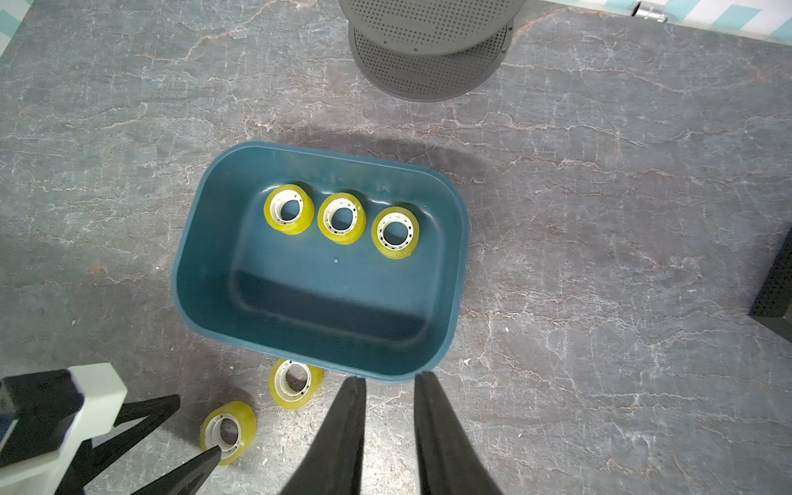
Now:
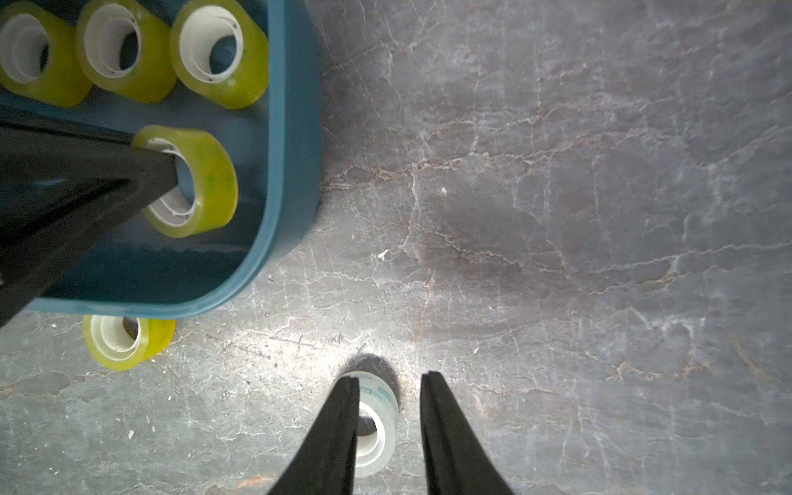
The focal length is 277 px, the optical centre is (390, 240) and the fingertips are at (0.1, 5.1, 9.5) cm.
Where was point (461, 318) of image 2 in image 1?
[512, 411]
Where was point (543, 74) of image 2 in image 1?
[564, 278]
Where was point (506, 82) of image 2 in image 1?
[544, 278]
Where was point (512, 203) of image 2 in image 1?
[545, 345]
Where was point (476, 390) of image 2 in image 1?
[518, 463]
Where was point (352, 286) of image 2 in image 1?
[445, 377]
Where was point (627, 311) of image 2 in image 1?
[611, 424]
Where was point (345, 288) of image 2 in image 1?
[440, 378]
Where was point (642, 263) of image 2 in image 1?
[619, 395]
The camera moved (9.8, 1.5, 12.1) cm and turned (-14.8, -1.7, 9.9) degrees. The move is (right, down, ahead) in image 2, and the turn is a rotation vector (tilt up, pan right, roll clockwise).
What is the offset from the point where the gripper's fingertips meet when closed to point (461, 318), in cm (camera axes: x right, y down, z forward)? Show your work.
Match in image 1: (512, 411)
Lens distortion: small
With the camera's turn undone = (512, 411) rotated by (14.8, 1.7, -9.9) degrees = (528, 305)
Shift in x = 528 − 461 = 67 px
Pixels from centre = 528 − 390 = 138 px
Depth = (focal length × move right − pixels from centre × move ahead) ÷ shift = (277 × 9.8 − 138 × 12.1) ÷ 67 = (2714.6 − 1669.8) ÷ 67 = 1044.8 ÷ 67 = 15.6 cm
Right of the camera ≈ 4.0 cm
Down from the camera ≈ 4.1 cm
From the fingertips = (right, down, depth) − fingertips = (4.0, 4.1, 15.6) − (0.1, 5.1, 9.5) = (3.9, -1.0, 6.1) cm
If I closed now, would that point be between the fingertips? no
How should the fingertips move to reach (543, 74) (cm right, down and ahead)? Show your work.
Match in image 1: (564, 278)
Lens distortion: small, but non-square pixels can throw off triangulation
Estimated depth ≈ 14.3 cm
Right of the camera ≈ 8.0 cm
Down from the camera ≈ -8.0 cm
From the fingertips = (right, down, depth) − fingertips = (8.0, -8.0, 14.3) − (0.1, 5.1, 9.5) = (7.9, -13.1, 4.8) cm
If I closed now, would that point be between the fingertips? no
